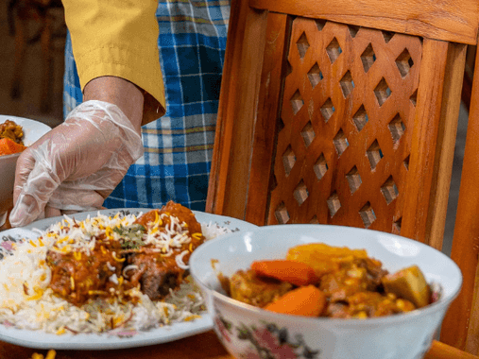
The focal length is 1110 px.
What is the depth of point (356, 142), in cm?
122.1
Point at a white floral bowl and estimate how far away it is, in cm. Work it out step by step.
Pixel: (322, 343)
Edge pixels: (208, 306), (435, 333)
Apparent size = √((435 − 208)² + (333 − 306)²) = 229 px
Actual size ≈ 14.8 cm
Depth = focal length × actual size / apparent size = 1110 × 14.8 / 229 = 71.7 cm
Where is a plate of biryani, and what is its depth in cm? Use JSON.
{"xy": [89, 279], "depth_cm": 87.3}
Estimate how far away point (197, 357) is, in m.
0.85
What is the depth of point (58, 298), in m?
0.88
